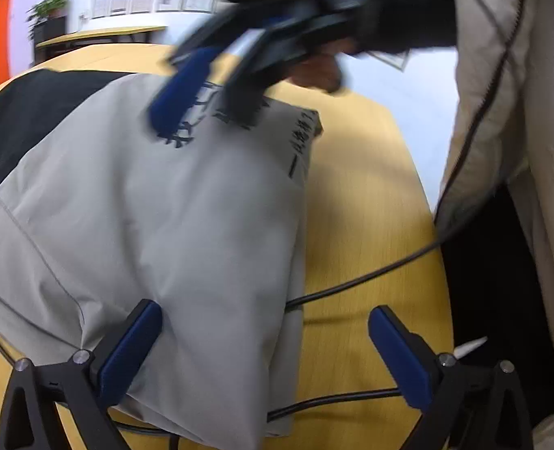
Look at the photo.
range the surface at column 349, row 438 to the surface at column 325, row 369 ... 5.8 centimetres.
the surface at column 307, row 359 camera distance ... 15.9 centimetres.
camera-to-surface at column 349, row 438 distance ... 12.3 centimetres.
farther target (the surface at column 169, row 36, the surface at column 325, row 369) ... The surface at column 169, row 36.
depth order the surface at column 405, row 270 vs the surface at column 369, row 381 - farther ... The surface at column 405, row 270.
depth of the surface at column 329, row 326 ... 18.2 centimetres.
